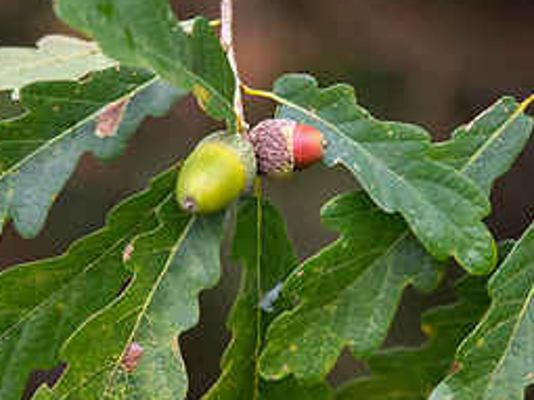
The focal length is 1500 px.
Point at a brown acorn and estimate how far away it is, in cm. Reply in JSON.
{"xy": [285, 145], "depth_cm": 37.0}
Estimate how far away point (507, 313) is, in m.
0.38
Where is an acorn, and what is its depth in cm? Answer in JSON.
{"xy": [216, 172], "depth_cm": 35.9}
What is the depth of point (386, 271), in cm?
38.3
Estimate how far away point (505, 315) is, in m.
0.38
